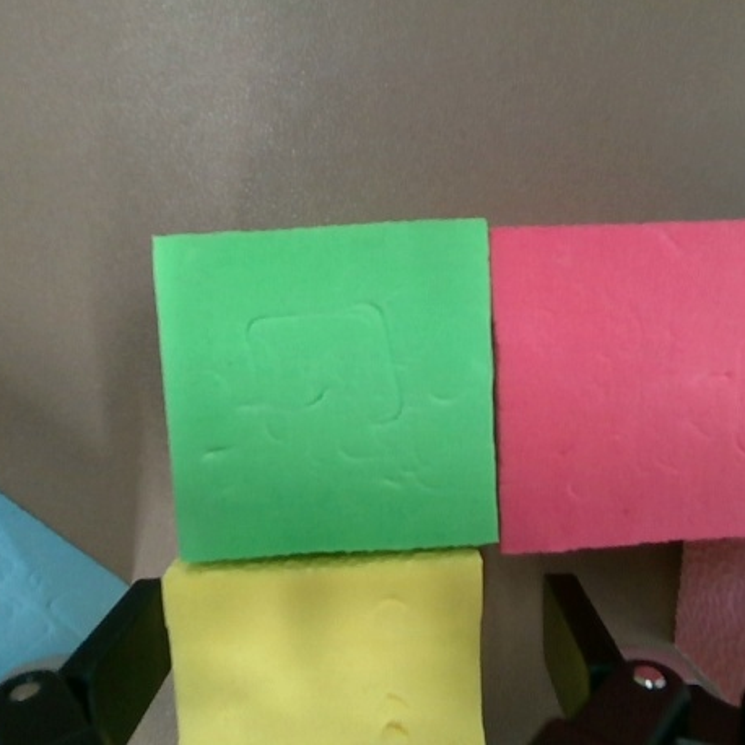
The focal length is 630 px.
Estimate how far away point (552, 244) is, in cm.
11.4
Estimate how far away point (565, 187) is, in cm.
17.5
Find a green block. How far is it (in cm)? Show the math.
Position in the image: (327, 350)
Edges: (165, 400), (492, 380)
Span in the image = √((492 - 165)² + (400 - 380)²) = 328 px
Real span ≈ 5.9 cm
Distance = focal length · real span / span in the image = 630 · 5.9 / 328 = 11.3 cm
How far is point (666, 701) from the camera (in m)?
0.097
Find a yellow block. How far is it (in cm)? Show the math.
Position in the image: (342, 648)
Edges: (172, 652), (478, 647)
Span in the image = √((478 - 172)² + (652 - 647)²) = 306 px
Real span ≈ 5.9 cm
Distance = focal length · real span / span in the image = 630 · 5.9 / 306 = 12.1 cm
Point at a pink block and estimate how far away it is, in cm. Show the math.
Position in the image: (649, 337)
Edges: (646, 225), (655, 540)
Span in the image = √((655 - 646)² + (540 - 225)²) = 315 px
Real span ≈ 6.0 cm
Distance = focal length · real span / span in the image = 630 · 6.0 / 315 = 12.0 cm
